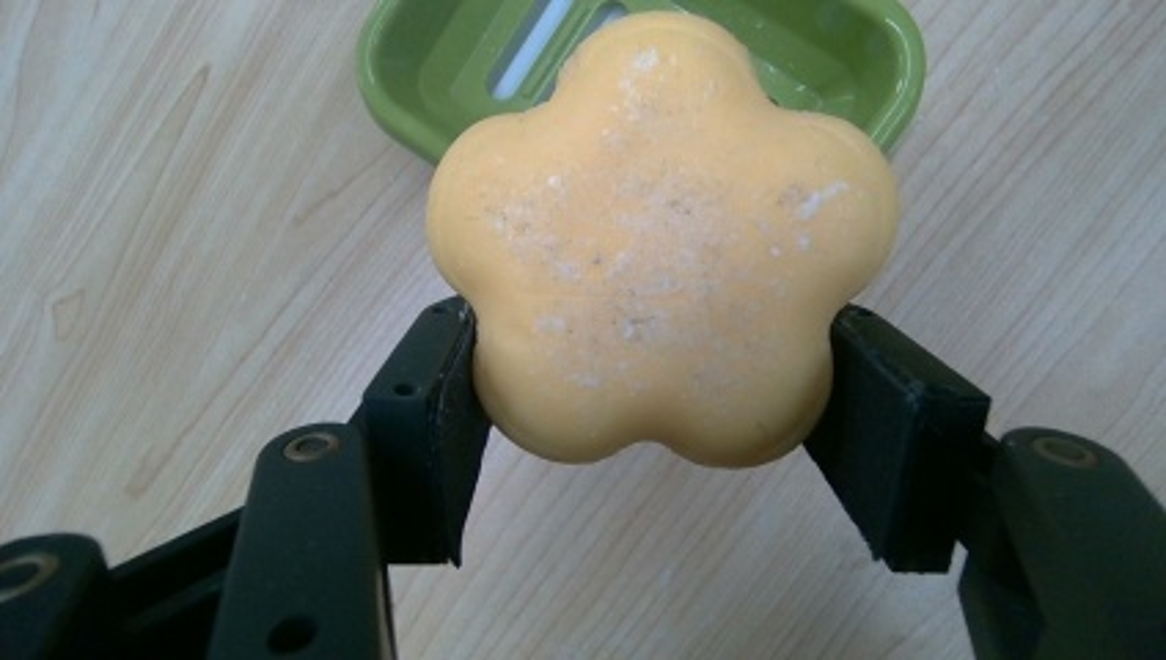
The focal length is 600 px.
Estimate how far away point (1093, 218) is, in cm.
16.5
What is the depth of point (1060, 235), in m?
0.167
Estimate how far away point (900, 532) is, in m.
0.067
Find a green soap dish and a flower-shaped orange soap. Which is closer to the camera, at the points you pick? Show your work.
Green soap dish: at (460, 59), depth ~ 17.4 cm
Flower-shaped orange soap: at (666, 213), depth ~ 6.6 cm
Comparison: 6.6 < 17.4
Closer to the camera: flower-shaped orange soap
